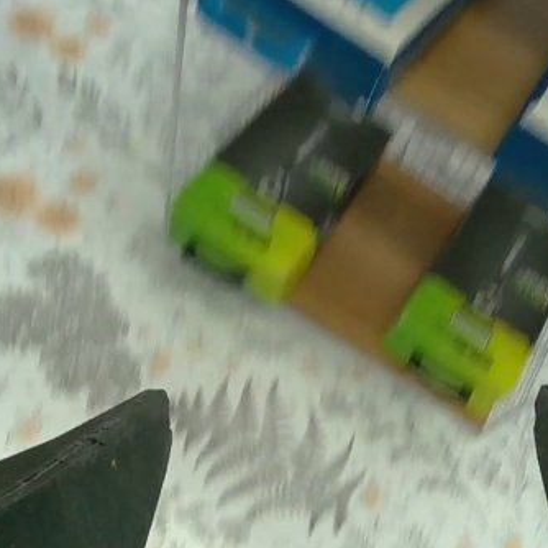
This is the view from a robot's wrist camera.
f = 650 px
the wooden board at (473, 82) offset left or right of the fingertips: Right by 57mm
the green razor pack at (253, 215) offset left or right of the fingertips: Left by 76mm
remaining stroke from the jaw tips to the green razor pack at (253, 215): 278mm
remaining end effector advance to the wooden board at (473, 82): 213mm
